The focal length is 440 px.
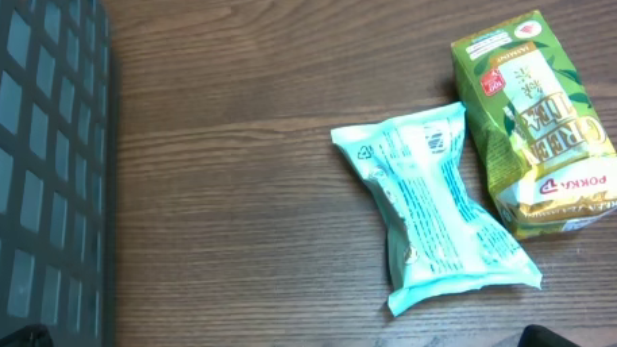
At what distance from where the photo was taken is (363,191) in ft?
0.992

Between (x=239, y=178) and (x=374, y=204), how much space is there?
97 mm

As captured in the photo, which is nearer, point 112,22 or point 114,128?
point 114,128

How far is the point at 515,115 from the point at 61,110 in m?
0.256

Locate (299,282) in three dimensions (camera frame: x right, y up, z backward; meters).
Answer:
(-0.006, -0.070, -0.278)

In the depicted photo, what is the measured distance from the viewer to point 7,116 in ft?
0.575

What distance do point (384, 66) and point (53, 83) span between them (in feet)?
0.757

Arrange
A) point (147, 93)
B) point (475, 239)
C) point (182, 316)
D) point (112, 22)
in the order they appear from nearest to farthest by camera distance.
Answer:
point (475, 239), point (182, 316), point (147, 93), point (112, 22)

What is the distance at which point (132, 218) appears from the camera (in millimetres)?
309

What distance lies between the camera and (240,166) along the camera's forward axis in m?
0.319

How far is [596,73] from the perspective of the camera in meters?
0.327

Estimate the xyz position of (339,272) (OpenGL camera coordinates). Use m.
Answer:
(0.019, -0.063, -0.279)

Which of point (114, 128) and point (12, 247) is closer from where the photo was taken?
point (12, 247)

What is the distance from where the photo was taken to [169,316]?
0.275 meters

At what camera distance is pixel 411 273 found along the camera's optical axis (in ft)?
0.788

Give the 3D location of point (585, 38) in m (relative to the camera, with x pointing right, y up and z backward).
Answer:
(0.203, 0.099, -0.341)

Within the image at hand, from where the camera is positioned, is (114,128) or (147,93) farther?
(147,93)

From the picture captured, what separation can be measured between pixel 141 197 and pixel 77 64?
0.102 meters

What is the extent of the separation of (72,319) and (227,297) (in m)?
0.098

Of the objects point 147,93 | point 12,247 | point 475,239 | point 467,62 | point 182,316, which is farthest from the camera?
point 147,93

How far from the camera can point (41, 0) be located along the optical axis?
0.223 m

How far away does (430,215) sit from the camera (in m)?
0.255

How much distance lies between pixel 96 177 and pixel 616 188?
29.0 centimetres
